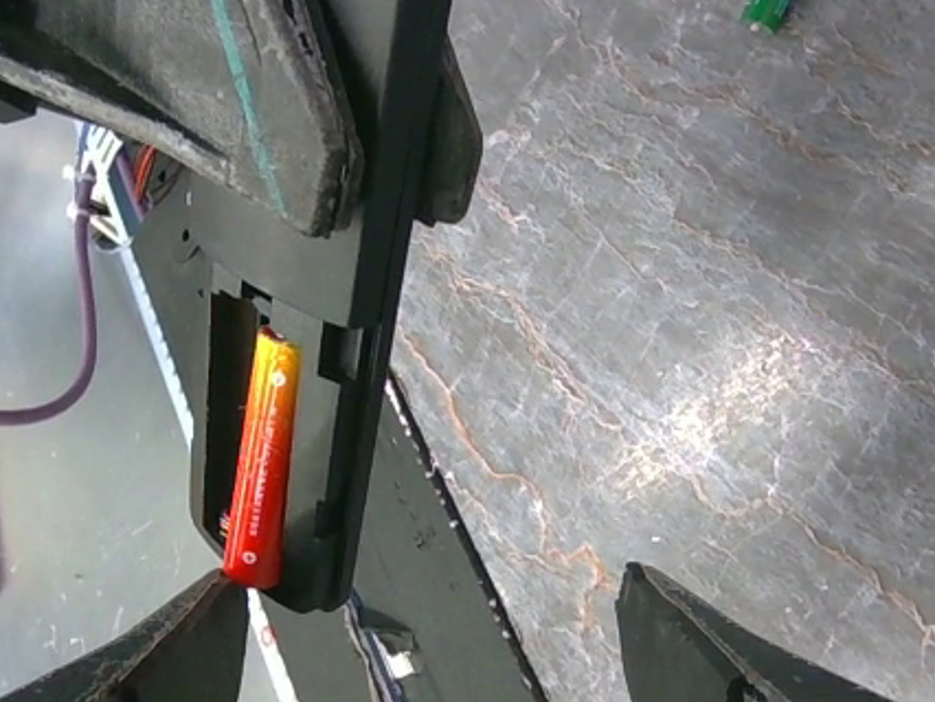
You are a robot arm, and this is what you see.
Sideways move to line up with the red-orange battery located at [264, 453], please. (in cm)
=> Close to 2.6 centimetres left.
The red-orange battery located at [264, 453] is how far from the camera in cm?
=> Maybe 13.5 centimetres.
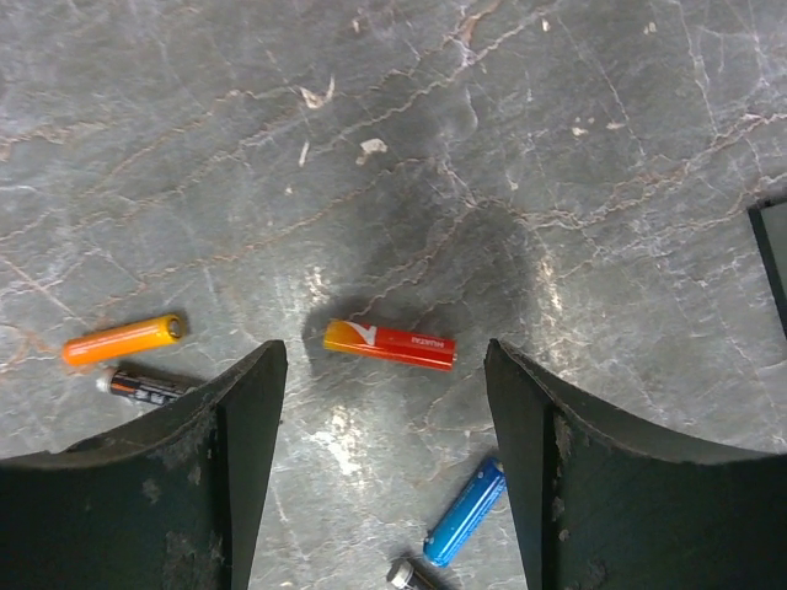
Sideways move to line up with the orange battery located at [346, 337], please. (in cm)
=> Close to 1.2 centimetres left.
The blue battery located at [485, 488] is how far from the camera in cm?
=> Maybe 16.0 centimetres.
